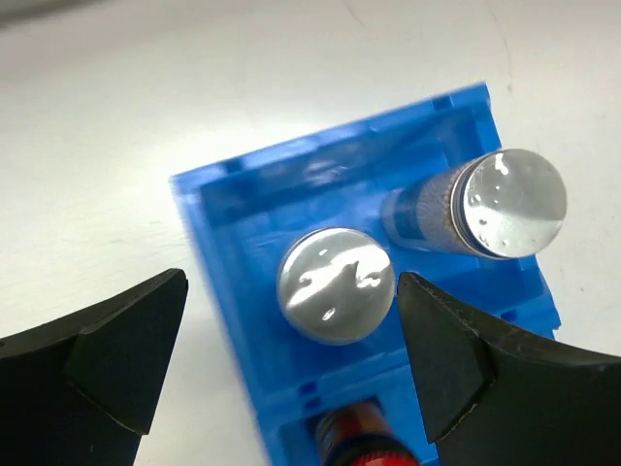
- For alignment with the red-lidded jar @ column 354, row 436, is a rightward move of the end effector required? Write 1 for yes and 0 for no.
= 1
- Distance of the red-lidded jar @ column 354, row 436 from the lens? (in inches) A rough figure will do. Just the number.
= 9
